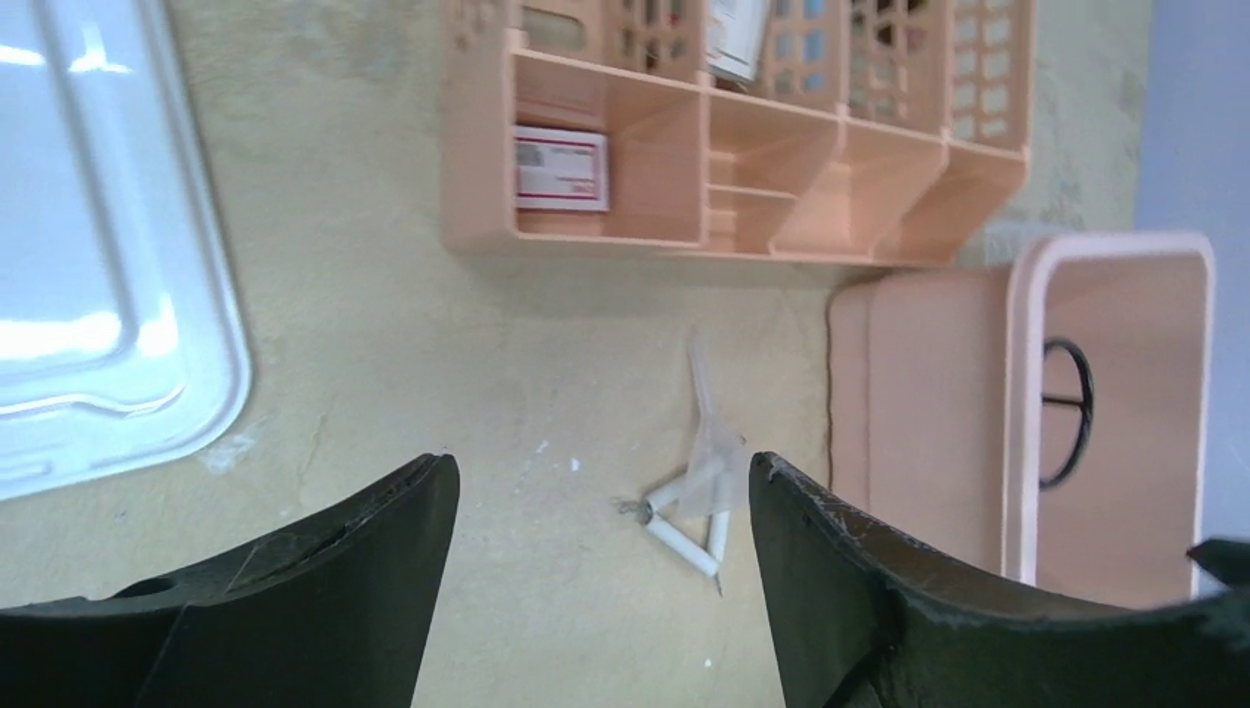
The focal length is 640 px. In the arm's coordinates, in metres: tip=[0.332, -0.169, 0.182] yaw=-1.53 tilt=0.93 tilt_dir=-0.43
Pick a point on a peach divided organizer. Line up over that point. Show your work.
Peach divided organizer: at (899, 173)
Where the gripper would land: (427, 402)
Error right in the image: about 0.241 m
Error up in the image: about 0.122 m
Image right, in the arm's axes = (cos(yaw), sin(yaw)) = (cos(-1.53), sin(-1.53)) = (0.041, -0.999)
Image up, in the arm's axes = (-sin(yaw), cos(yaw)) = (0.999, 0.041)
Move = error right * image right + error up * image up = 0.241 * (0.041, -0.999) + 0.122 * (0.999, 0.041) = (0.132, -0.236) m
Goal = tip + move = (0.332, -0.169) + (0.132, -0.236) = (0.464, -0.405) m
Length of the move = sqrt(0.132^2 + (-0.236)^2) = 0.270 m
Lined up to begin with (within 0.02 m)? 0.270 >= 0.02, so no
